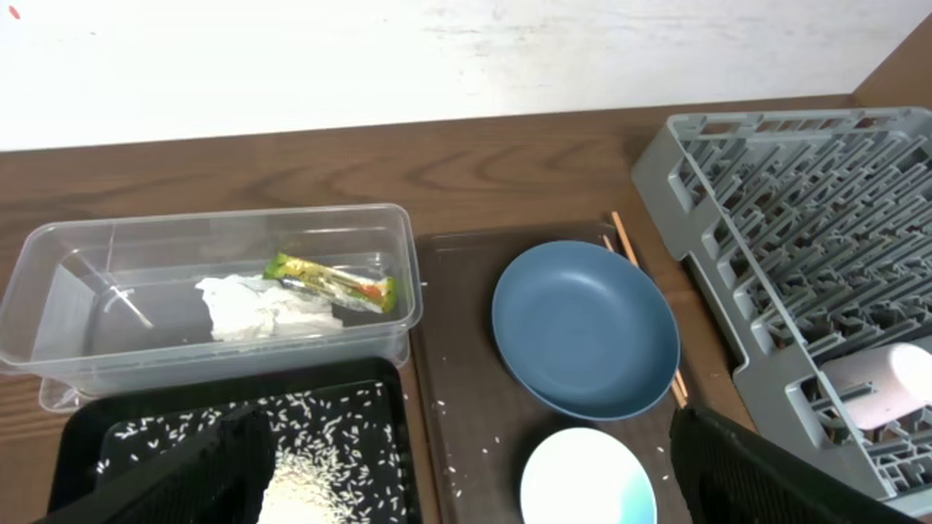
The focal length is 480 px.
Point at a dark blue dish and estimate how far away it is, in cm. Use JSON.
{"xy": [584, 325], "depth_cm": 53.7}
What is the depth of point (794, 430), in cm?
46.5
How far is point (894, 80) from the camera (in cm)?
84.6
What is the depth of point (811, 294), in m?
0.571
